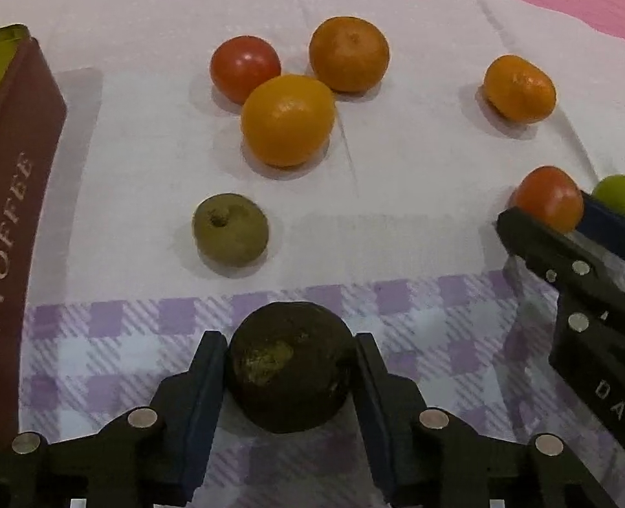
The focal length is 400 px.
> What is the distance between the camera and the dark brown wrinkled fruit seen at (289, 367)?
10.5 cm
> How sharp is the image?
The image is a little soft and lacks fine detail, but the objects are still easy to make out.
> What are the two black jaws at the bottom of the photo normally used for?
Gripping and holding objects
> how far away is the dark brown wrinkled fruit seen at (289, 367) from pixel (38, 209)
11.9 cm
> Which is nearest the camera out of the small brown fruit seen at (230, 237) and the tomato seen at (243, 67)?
the small brown fruit
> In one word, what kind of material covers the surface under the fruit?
Cloth
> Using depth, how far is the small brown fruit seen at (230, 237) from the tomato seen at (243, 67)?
7.6 cm
